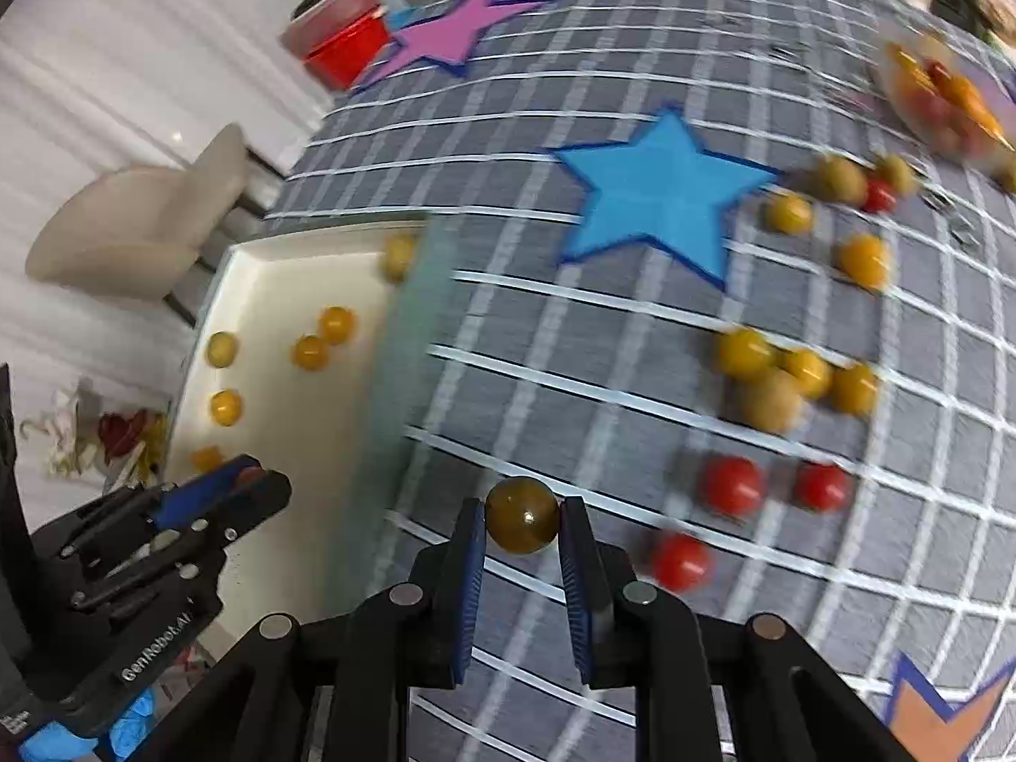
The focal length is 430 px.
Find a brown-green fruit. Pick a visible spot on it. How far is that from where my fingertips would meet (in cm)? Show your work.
Where the fingertips would meet: at (523, 521), depth ≈ 12.9 cm
Brown-green fruit: at (522, 513), depth ≈ 11.7 cm
Ahead = object depth − fingertip depth = 11.7 − 12.9 = -1.2 cm
Right of the fingertips ≈ 0.0 cm
Down from the fingertips ≈ -0.6 cm
Straight-line distance = √(ahead² + right² + down²) = √((-1.2)² + 0.0² + (-0.6)²) = 1.3 cm
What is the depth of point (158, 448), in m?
1.165
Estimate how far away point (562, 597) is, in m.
0.167
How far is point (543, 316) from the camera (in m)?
0.201
